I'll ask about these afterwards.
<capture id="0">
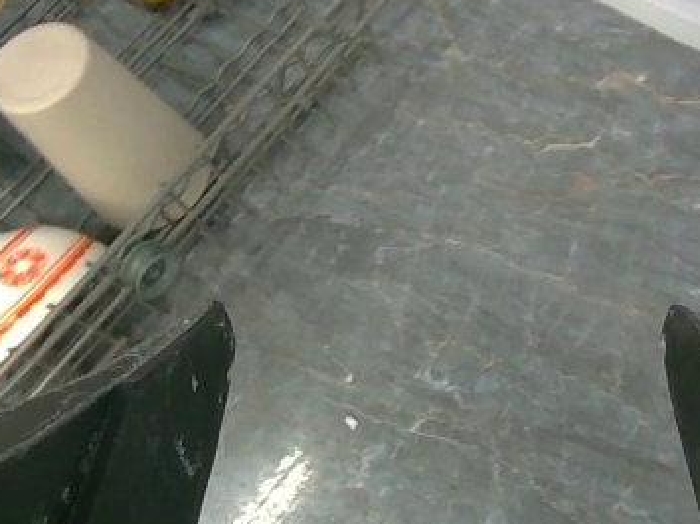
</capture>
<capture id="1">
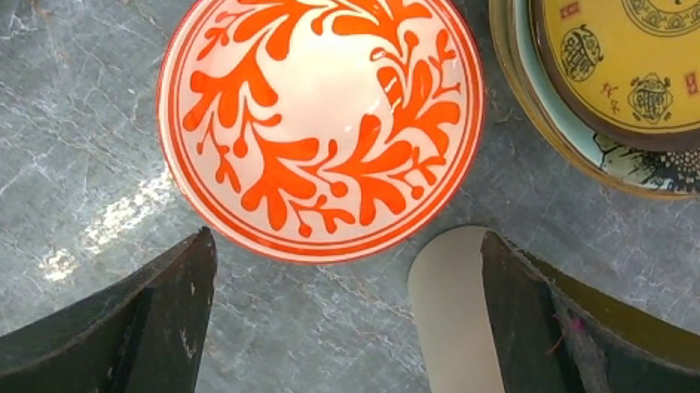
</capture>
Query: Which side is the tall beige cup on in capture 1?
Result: Right.
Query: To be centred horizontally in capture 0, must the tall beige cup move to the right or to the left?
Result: Right.
